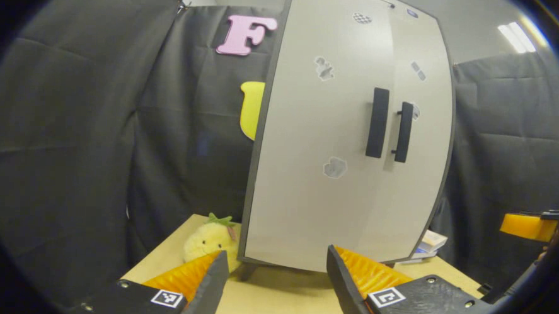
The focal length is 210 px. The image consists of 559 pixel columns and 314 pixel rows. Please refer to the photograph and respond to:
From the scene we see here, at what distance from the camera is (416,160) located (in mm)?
433

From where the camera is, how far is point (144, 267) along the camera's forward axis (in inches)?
16.69

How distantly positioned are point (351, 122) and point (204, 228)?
1.795 ft

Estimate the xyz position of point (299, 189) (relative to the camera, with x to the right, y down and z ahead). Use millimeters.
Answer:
(42, 79, 426)

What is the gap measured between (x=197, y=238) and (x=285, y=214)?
0.32 meters

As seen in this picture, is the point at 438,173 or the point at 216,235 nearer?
the point at 438,173

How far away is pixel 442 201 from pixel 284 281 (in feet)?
3.30

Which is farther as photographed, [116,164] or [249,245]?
[116,164]

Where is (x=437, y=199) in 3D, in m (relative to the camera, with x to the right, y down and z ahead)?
(0.479, 0.150, 0.459)

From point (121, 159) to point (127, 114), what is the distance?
24.2cm

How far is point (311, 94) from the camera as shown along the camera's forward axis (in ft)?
1.33

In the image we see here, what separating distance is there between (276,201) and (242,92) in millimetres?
691

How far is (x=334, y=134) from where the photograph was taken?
40.6 cm

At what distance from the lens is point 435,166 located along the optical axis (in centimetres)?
44.3

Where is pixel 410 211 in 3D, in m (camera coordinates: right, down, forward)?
(0.360, 0.170, 0.450)

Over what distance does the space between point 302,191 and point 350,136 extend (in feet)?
0.55

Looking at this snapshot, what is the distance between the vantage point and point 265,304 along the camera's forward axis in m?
0.42

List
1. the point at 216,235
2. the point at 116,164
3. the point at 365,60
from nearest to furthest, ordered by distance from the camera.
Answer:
1. the point at 365,60
2. the point at 216,235
3. the point at 116,164

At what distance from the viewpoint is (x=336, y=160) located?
0.41m

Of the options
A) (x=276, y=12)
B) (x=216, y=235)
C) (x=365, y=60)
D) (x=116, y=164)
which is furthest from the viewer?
(x=276, y=12)

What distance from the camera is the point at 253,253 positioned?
1.516 feet

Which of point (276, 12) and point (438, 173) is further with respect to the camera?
point (276, 12)

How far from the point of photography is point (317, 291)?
50.5cm
